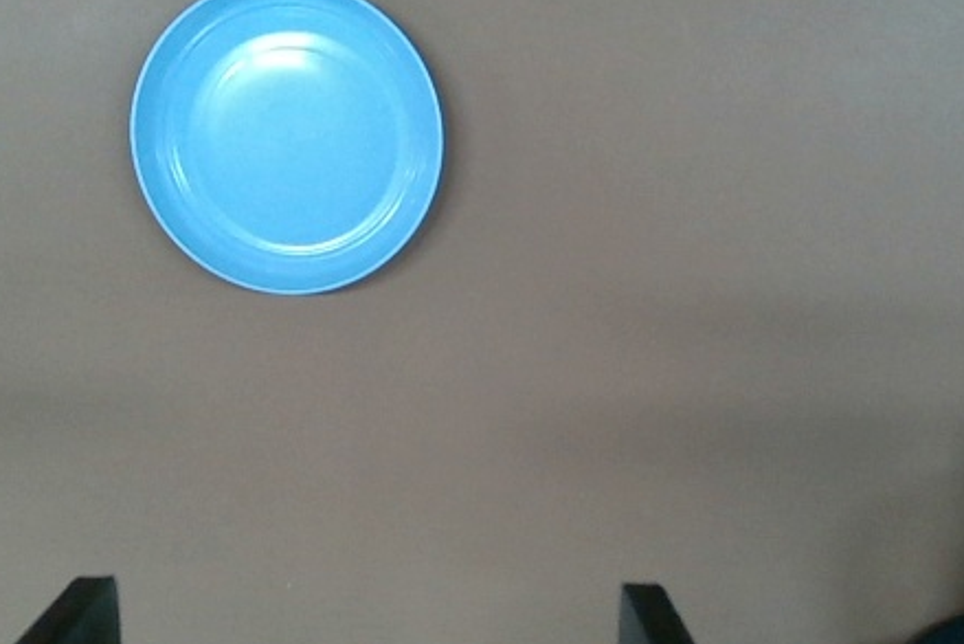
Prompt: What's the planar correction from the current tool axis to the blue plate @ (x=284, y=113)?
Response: 8.2 cm to the left, 13.1 cm up

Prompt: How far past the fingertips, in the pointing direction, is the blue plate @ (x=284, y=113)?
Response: 40.6 cm

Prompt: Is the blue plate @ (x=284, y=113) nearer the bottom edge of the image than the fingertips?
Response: no

